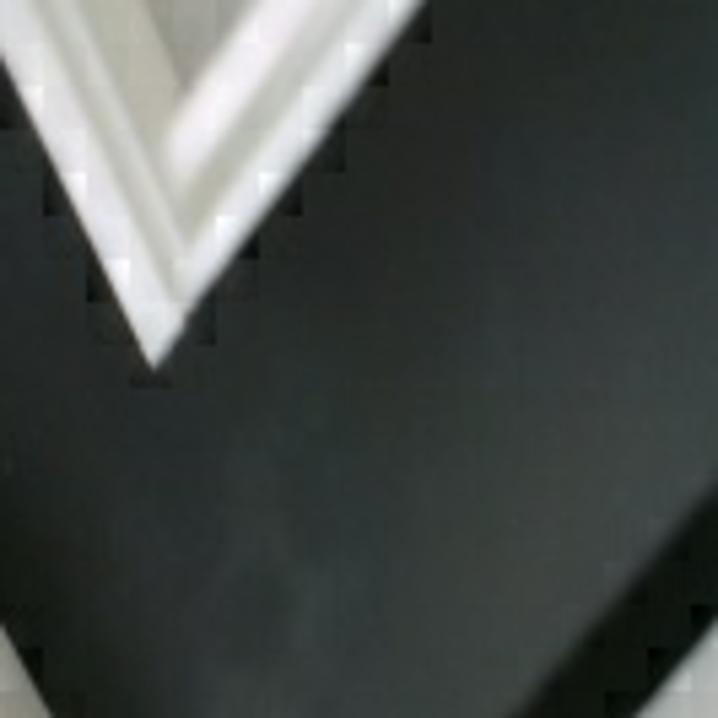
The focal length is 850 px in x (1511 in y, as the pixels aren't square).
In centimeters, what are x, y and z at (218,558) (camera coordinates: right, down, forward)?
(-3.3, 2.6, 19.7)

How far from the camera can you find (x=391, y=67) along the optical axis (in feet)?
0.60

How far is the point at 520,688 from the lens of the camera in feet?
0.69

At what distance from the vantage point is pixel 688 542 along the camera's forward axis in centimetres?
20.7

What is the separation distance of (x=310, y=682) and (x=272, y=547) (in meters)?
0.02

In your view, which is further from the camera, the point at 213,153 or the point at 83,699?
the point at 83,699

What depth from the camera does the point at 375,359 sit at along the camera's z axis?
0.19 metres

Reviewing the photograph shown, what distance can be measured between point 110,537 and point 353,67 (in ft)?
0.33

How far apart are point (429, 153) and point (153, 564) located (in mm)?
82

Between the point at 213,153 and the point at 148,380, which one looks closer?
the point at 213,153

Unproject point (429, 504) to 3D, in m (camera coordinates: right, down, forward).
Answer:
(0.016, 0.019, 0.199)

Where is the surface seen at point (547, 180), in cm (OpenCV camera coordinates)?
(4.1, -2.2, 19.0)

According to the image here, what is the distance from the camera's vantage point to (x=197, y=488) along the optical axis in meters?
0.19

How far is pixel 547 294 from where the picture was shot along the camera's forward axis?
0.19 metres

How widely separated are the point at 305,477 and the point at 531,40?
7.4cm

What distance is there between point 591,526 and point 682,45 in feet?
0.21

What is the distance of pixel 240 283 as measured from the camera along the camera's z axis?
187 mm

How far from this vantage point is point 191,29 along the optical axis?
17.8 cm

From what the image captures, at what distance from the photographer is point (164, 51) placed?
176 millimetres

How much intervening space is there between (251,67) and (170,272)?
0.070 ft

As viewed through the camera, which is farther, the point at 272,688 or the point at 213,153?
the point at 272,688
